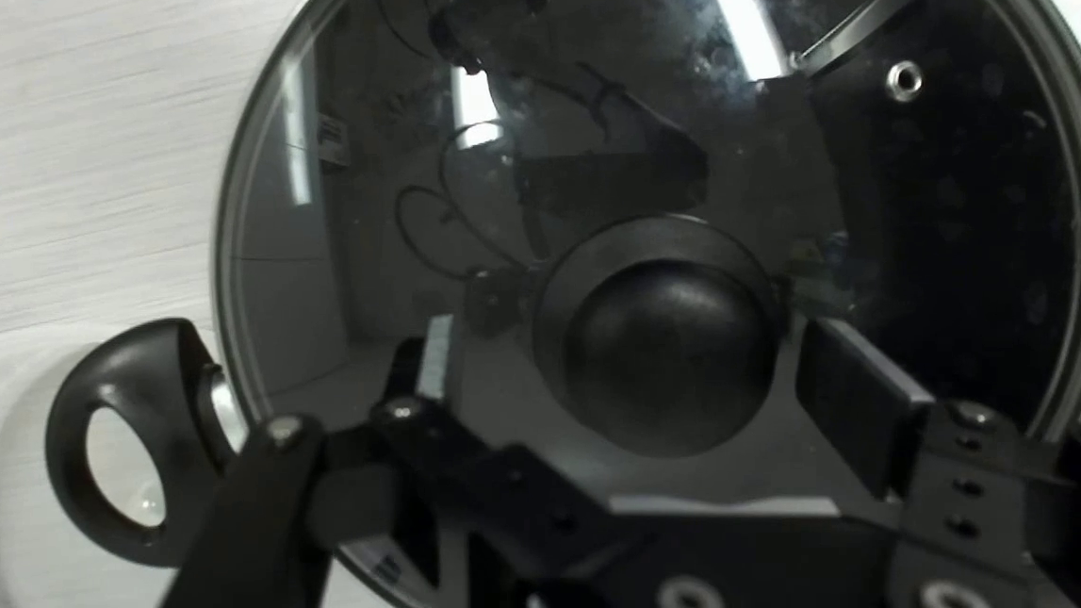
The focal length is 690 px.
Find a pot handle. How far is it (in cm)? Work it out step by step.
Position in the image: (145, 375)
Endpoints: (91, 540), (193, 324)
Apparent size = sqrt((193 - 91)**2 + (540 - 324)**2) = 239 px
Physical size ~ 7.5 cm
Distance from the camera = focal length * physical size / apparent size = 690 * 7.5 / 239 = 21.7 cm
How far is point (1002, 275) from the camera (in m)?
0.178
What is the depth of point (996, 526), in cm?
8.8
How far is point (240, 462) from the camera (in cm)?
10.5
